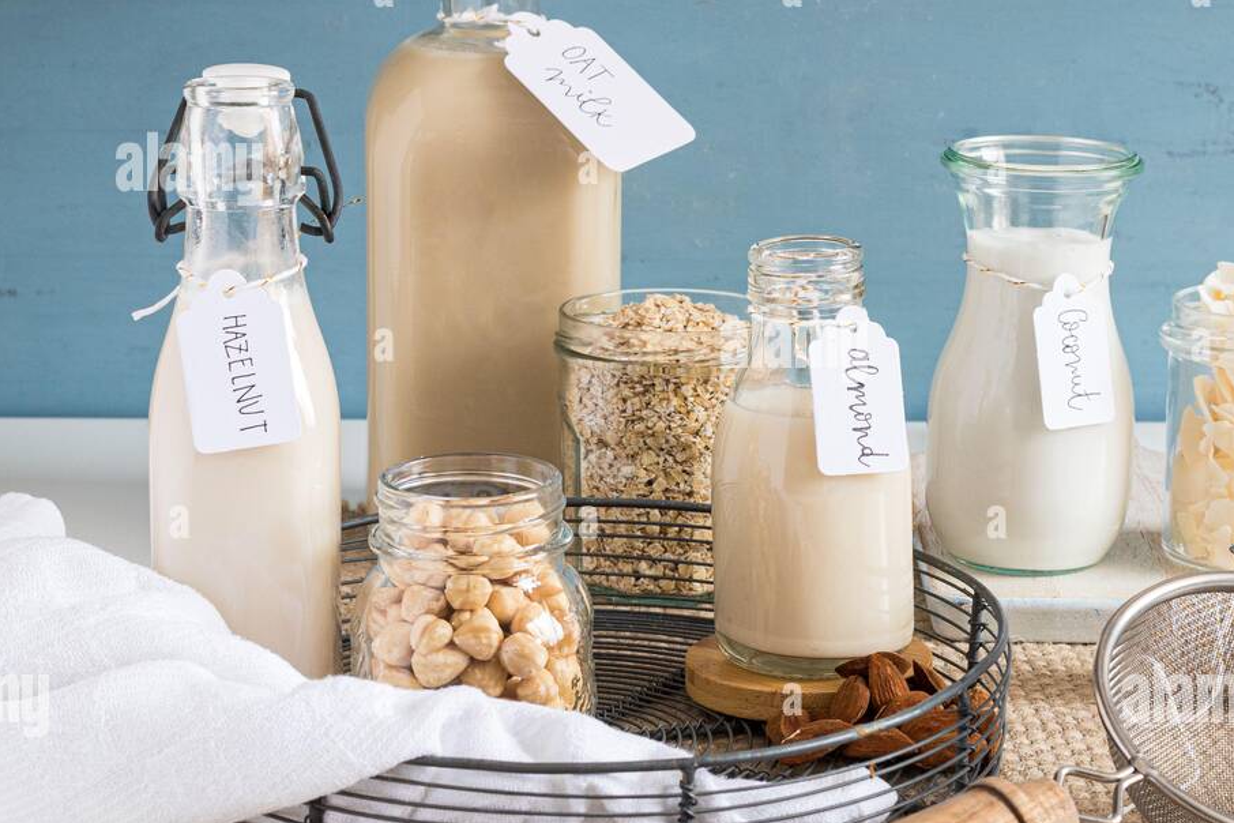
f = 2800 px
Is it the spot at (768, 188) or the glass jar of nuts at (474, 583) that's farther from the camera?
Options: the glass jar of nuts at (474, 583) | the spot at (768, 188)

the spot at (768, 188)

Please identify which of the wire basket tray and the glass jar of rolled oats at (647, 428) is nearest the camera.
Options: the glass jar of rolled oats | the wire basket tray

the wire basket tray

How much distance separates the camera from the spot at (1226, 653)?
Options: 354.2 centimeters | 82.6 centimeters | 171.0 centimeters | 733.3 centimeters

82.6 centimeters

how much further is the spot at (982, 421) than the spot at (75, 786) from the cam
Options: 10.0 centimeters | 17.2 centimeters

17.2 centimeters

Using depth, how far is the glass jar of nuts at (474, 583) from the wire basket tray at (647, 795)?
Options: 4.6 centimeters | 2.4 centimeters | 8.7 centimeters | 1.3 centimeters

8.7 centimeters

